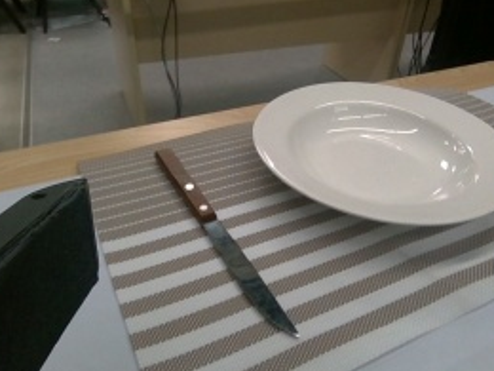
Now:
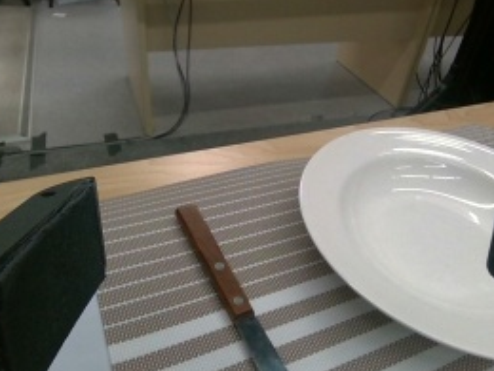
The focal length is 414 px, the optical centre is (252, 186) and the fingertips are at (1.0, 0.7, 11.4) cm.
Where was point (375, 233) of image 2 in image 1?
[320, 161]
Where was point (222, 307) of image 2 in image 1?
[192, 215]
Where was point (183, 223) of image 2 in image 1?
[161, 163]
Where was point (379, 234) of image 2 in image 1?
[323, 162]
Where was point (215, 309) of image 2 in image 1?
[186, 217]
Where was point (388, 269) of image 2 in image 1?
[328, 182]
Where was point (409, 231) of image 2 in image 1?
[348, 159]
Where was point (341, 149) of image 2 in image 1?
[289, 100]
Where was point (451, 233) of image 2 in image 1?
[384, 157]
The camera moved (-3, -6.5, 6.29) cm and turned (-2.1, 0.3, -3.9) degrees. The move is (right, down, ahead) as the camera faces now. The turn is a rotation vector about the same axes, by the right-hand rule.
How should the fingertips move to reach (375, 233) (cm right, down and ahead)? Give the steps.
Match in image 1: (320, 161)
Lens distortion: small
Without the rotation = (320, 161) rotated by (2.1, -0.3, 3.9) degrees = (320, 150)
Shift in y = 150 - 233 = -83 px
Pixels from centre = 150 - 186 = -36 px
Depth = (focal length × move down - pixels from centre × move ahead) / shift = (414 × (-6.5) - (-36) × 6.29) / (-83) = (-2691 - (-226.44)) / (-83) = -2464.56 / (-83) = 29.7 cm
Right of the camera = (x - centre x) × depth / focal length = (375 - 252) × 29.7 / 414 = 8.8 cm
Down from the camera = (y - centre y) × depth / focal length = (233 - 186) × 29.7 / 414 = 3.4 cm
Offset = (right, down, depth) - fingertips = (8.8, 3.4, 29.7) - (1.0, 0.7, 11.4) = (7.8, 2.7, 18.3) cm
Would the fingertips close on that exact spot? no
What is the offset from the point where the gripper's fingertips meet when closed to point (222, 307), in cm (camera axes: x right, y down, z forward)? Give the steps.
Match in image 1: (192, 215)
Lens distortion: small
Without the rotation = (192, 215) rotated by (2.1, -0.3, 3.9) degrees = (189, 196)
Shift in y = 196 - 307 = -111 px
Pixels from centre = 196 - 186 = 10 px
Depth = (focal length × move down - pixels from centre × move ahead) / shift = (414 × (-6.5) - 10 × 6.29) / (-111) = (-2691 - 62.9) / (-111) = -2753.9 / (-111) = 24.8 cm
Right of the camera = (x - centre x) × depth / focal length = (222 - 252) × 24.8 / 414 = -1.8 cm
Down from the camera = (y - centre y) × depth / focal length = (307 - 186) × 24.8 / 414 = 7.2 cm
Offset = (right, down, depth) - fingertips = (-1.8, 7.2, 24.8) - (1.0, 0.7, 11.4) = (-2.8, 6.5, 13.4) cm
Would the fingertips close on that exact spot? no
